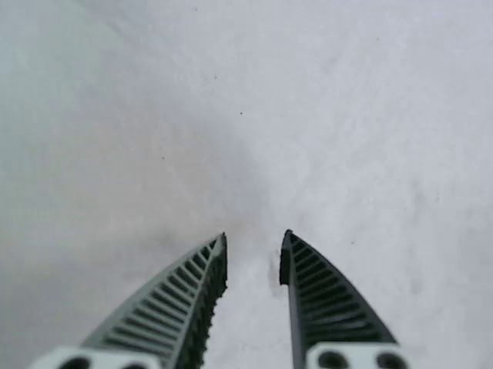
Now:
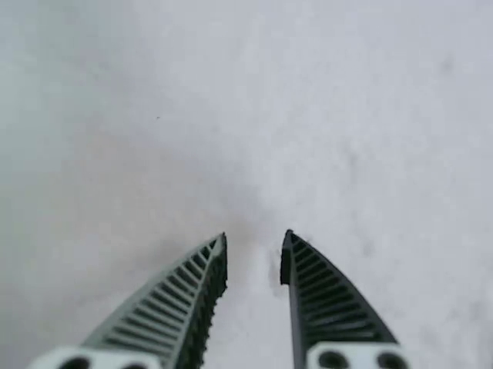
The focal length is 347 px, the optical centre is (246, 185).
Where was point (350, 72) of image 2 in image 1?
[431, 110]
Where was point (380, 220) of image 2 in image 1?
[432, 258]
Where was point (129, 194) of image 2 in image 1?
[194, 181]
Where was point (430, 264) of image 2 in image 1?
[469, 309]
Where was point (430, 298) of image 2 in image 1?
[462, 341]
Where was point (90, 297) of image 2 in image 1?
[135, 275]
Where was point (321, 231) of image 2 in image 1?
[374, 256]
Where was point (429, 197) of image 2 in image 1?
[481, 245]
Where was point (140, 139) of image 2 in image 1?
[216, 130]
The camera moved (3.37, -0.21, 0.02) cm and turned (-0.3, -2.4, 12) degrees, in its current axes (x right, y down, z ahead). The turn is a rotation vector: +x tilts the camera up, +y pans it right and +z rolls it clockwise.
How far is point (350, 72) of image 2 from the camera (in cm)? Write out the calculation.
Match in image 1: (431, 110)
Lens distortion: small
Without the rotation = (431, 110) rotated by (0.3, 2.4, -12) degrees = (430, 67)
Shift in x = 430 - 350 = 80 px
Pixels from centre = 430 - 246 = 184 px
Depth = (focal length * move right - pixels from centre * move ahead) / shift = (347 * 3.37 - 184 * 0.02) / 80 = (1169.39 - 3.68) / 80 = 1165.71 / 80 = 14.6 cm
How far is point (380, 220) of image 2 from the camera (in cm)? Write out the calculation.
Match in image 1: (432, 258)
Lens distortion: small
Without the rotation = (432, 258) rotated by (0.3, 2.4, -12) degrees = (462, 215)
Shift in x = 462 - 380 = 82 px
Pixels from centre = 462 - 246 = 216 px
Depth = (focal length * move right - pixels from centre * move ahead) / shift = (347 * 3.37 - 216 * 0.02) / 82 = (1169.39 - 4.32) / 82 = 1165.07 / 82 = 14.2 cm
